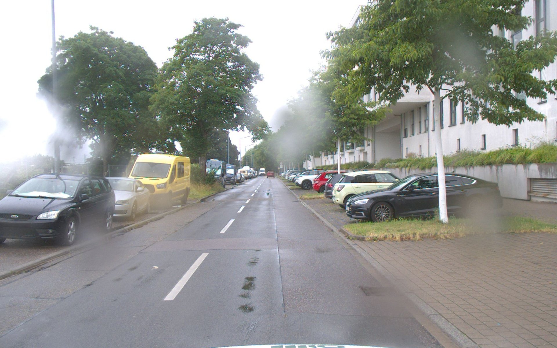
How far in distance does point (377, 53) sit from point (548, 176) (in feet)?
36.5

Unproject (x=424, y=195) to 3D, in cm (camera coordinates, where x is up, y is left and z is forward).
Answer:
(-67, -416, 1373)

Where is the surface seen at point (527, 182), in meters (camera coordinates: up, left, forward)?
(-0.43, -9.76, 18.74)

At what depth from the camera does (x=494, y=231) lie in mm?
10871

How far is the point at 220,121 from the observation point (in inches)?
1450

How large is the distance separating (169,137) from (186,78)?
17.8 m

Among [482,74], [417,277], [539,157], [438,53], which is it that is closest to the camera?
[417,277]

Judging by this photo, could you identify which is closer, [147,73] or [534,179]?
[534,179]

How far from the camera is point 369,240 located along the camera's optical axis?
34.7 feet

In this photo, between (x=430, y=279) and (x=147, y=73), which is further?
(x=147, y=73)

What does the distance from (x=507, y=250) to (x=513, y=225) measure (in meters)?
3.19

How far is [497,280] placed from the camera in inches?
259

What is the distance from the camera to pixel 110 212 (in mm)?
13226

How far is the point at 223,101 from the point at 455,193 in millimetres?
26644

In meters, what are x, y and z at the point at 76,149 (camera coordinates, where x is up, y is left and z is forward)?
(2.53, 24.82, 56.26)

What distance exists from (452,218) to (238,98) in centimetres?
2553

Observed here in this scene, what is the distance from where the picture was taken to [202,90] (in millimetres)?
35319

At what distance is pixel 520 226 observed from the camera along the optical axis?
11.1 m

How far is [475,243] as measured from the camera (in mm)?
9659

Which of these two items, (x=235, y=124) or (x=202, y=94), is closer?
(x=202, y=94)

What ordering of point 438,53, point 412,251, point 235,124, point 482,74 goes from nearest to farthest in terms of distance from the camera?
point 412,251
point 482,74
point 438,53
point 235,124

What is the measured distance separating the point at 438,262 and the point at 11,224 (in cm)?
843

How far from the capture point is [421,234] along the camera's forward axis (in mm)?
10752
